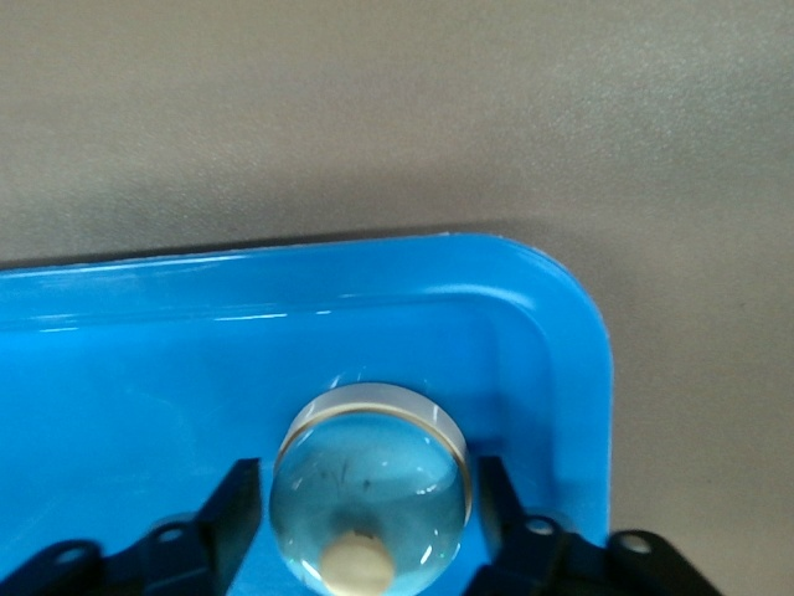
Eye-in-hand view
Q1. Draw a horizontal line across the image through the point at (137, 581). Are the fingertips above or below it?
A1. above

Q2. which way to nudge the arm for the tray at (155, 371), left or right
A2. left

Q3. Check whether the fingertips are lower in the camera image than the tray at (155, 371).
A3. yes

